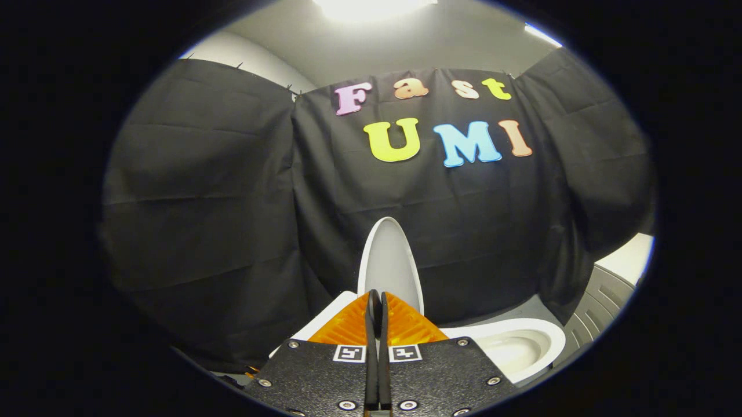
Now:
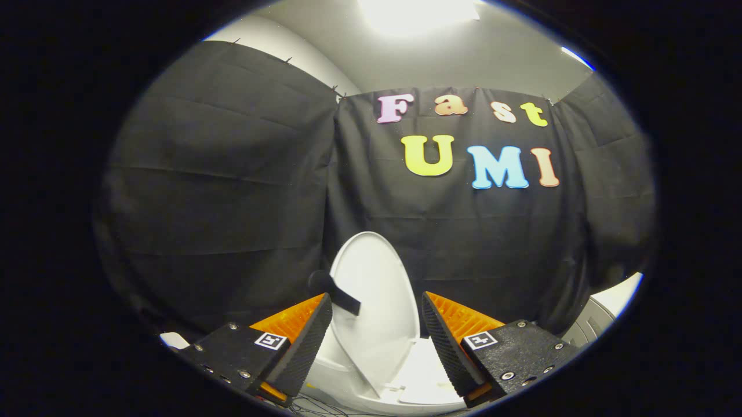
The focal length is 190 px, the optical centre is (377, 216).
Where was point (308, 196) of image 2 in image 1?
[276, 202]
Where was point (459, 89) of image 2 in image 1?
[417, 72]
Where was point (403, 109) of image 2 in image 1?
[362, 98]
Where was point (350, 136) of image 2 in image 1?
[309, 133]
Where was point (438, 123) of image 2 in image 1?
[400, 107]
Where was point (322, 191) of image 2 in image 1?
[289, 195]
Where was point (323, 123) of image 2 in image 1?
[280, 124]
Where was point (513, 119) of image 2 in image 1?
[476, 95]
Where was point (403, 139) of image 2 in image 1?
[366, 127]
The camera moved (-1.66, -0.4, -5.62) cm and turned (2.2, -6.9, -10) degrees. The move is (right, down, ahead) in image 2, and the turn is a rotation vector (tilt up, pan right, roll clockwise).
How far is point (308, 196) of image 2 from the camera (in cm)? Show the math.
Match in image 1: (276, 202)
Lens distortion: too large to triangulate
Depth ≈ 111.5 cm
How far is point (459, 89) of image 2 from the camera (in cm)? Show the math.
Match in image 1: (417, 72)
Lens distortion: too large to triangulate
Depth ≈ 106.8 cm
